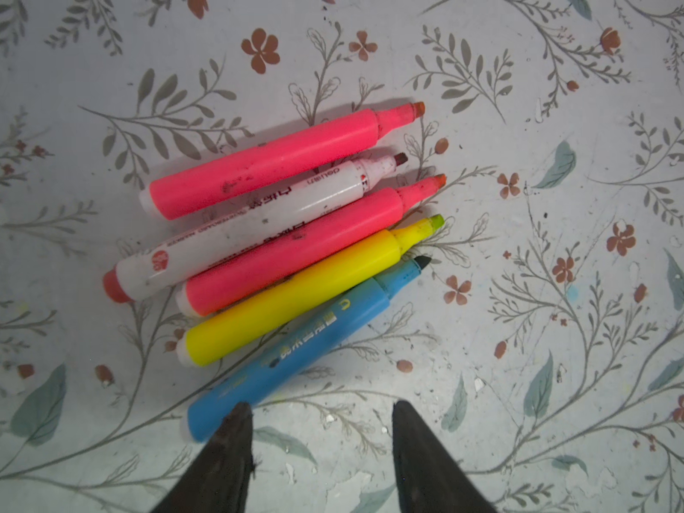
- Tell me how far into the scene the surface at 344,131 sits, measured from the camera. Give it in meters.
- 0.118 m
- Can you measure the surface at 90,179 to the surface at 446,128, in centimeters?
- 15.8 cm
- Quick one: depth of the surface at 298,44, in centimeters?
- 12.6 cm
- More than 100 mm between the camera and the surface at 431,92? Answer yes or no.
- Yes
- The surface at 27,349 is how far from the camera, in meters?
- 0.111 m
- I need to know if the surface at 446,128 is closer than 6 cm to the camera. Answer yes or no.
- No
